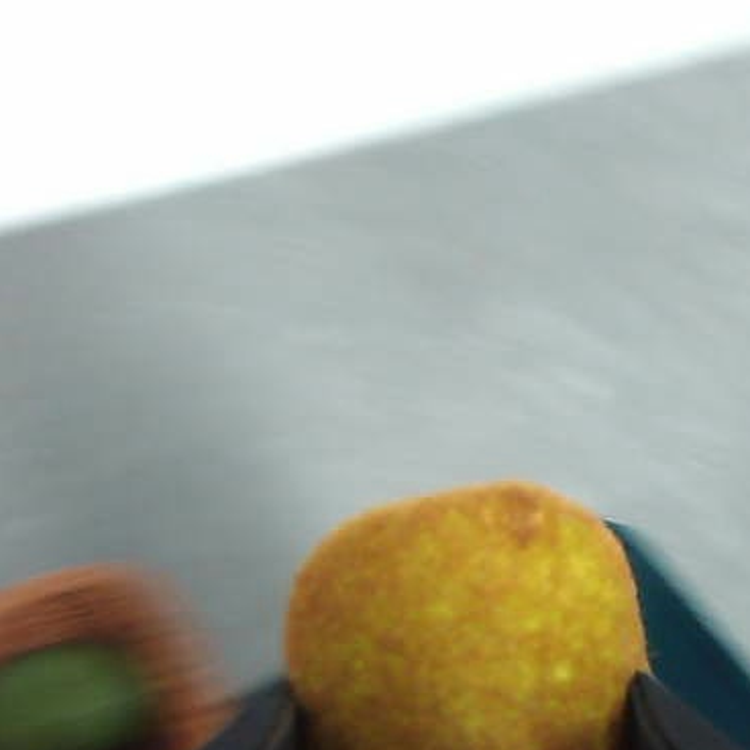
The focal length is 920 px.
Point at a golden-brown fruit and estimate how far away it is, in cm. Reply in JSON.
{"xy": [463, 632], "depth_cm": 10.7}
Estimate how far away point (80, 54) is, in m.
0.540
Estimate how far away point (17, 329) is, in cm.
56.4
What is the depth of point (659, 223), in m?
0.720
